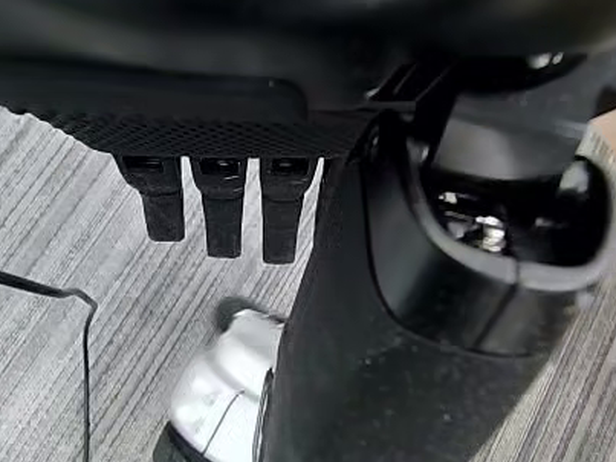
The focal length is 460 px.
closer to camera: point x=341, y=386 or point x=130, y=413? Point x=341, y=386
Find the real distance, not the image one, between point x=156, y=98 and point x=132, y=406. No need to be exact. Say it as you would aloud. Fifty-three centimetres
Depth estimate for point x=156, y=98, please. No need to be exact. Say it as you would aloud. Six centimetres
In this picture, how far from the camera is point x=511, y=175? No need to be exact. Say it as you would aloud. Seven centimetres
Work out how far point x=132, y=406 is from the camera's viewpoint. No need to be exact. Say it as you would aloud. Fifty-one centimetres
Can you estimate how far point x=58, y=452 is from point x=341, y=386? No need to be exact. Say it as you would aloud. Fifty-four centimetres
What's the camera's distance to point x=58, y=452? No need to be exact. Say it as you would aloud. Forty-nine centimetres
